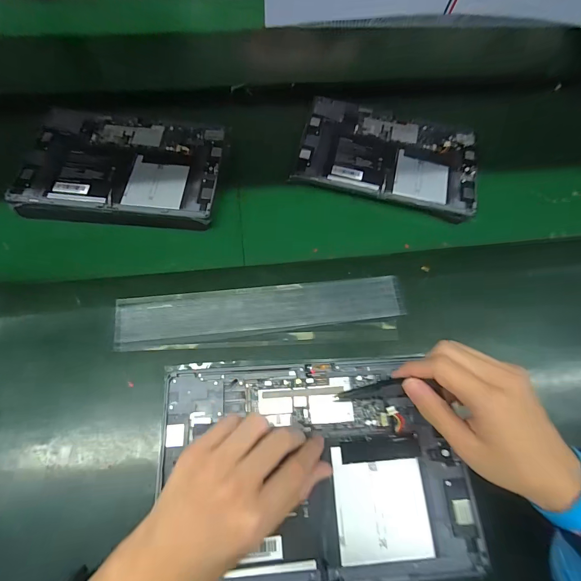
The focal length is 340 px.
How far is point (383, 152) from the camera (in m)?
0.484
